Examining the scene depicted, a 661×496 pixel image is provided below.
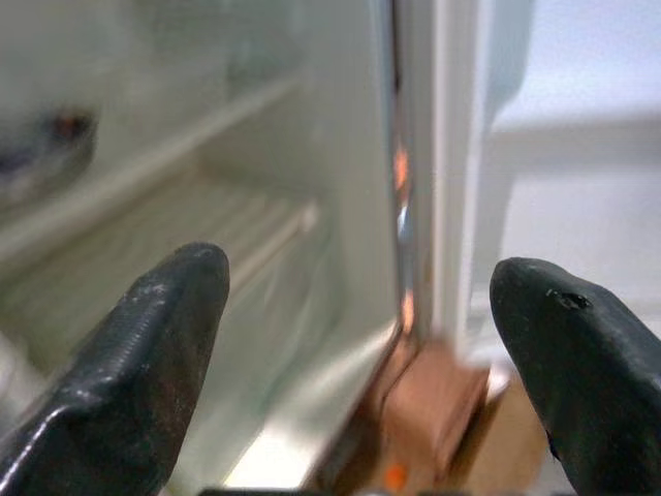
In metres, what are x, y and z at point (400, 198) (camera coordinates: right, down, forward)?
(0.081, -0.059, 0.507)

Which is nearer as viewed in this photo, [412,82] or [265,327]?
[412,82]

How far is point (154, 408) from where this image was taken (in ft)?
0.21

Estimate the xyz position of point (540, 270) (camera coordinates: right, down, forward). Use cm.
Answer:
(4.4, 0.5, 8.7)

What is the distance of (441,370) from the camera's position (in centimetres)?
67.7

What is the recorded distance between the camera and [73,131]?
12.29 inches

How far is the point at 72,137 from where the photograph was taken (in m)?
0.30

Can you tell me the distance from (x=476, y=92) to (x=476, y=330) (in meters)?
0.29

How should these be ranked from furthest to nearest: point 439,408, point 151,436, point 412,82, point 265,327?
point 439,408
point 265,327
point 412,82
point 151,436

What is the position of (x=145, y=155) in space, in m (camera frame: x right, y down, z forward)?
(-0.148, -0.072, 0.325)

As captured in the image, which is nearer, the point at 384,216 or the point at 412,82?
the point at 412,82

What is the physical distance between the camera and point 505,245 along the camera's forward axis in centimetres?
51.4

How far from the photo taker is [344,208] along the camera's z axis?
0.55m

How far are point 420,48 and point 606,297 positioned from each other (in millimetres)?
368

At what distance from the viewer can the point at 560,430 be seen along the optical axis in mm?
73

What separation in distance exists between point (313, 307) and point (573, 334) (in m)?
0.53

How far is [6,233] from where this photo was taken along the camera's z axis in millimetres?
240

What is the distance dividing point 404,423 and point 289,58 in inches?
20.55

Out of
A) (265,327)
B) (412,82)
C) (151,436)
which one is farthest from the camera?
(265,327)

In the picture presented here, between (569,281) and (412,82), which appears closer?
(569,281)

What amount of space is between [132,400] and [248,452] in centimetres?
52.0

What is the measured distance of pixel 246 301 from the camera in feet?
1.46

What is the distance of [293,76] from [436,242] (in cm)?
25.4
